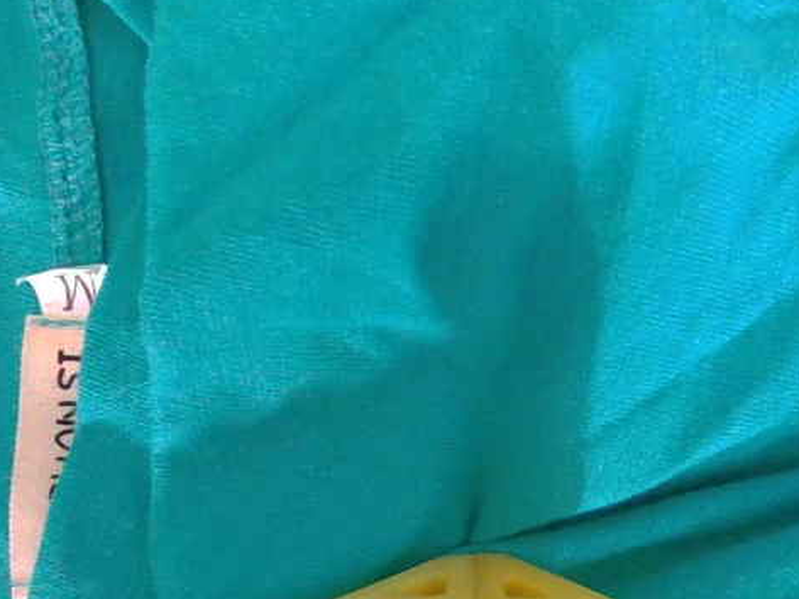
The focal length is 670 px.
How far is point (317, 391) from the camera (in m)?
0.088
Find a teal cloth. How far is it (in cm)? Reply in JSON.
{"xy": [566, 254], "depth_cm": 9.1}
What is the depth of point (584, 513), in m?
0.093
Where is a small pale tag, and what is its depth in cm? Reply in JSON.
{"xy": [51, 339], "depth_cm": 8.9}
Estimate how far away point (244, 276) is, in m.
0.083
